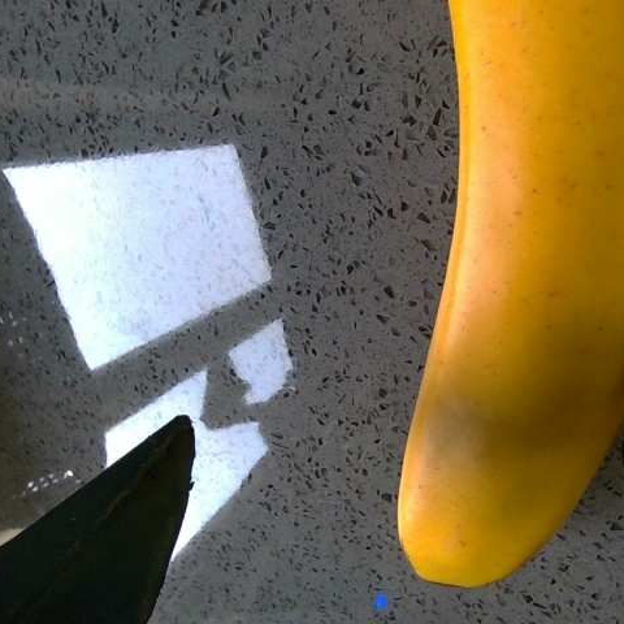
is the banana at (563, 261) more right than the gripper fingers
Yes
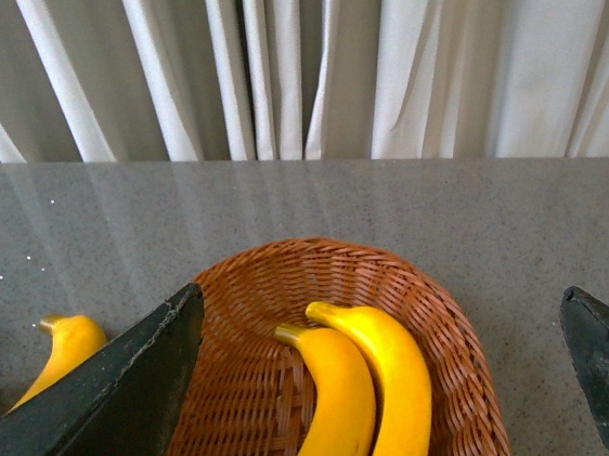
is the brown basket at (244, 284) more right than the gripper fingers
No
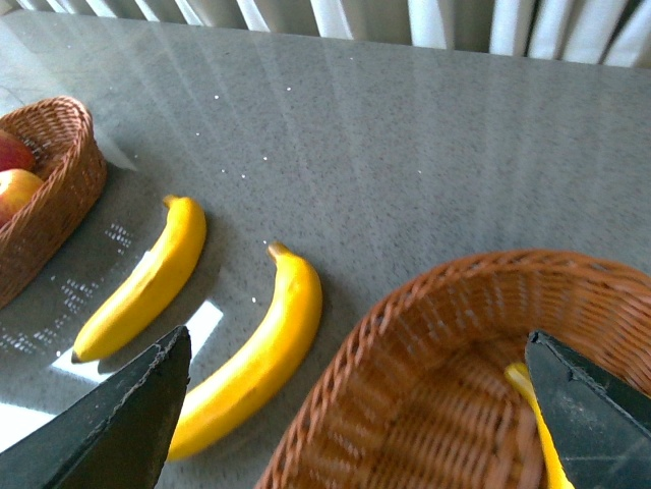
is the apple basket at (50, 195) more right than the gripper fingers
No
